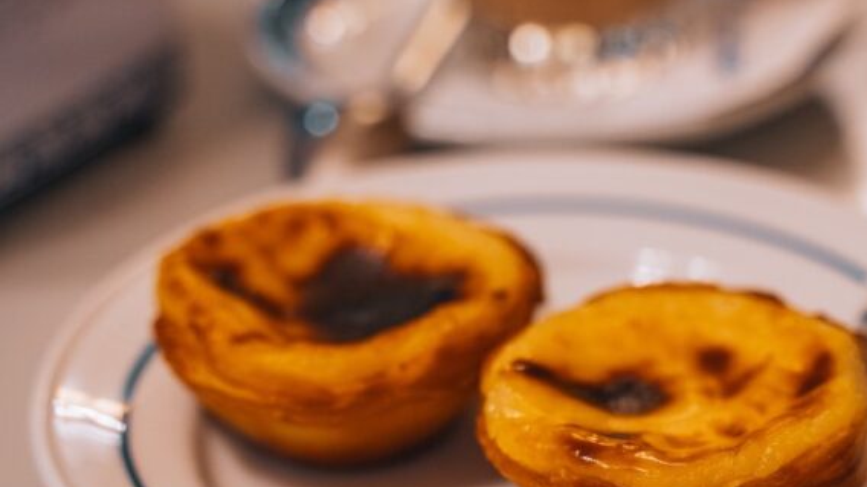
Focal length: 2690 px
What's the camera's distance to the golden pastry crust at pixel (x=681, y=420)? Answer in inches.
20 in.
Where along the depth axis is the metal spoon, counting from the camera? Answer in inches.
It's 27 in away.
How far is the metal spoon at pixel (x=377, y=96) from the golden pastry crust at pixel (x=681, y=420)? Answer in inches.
About 8 in, straight-line.
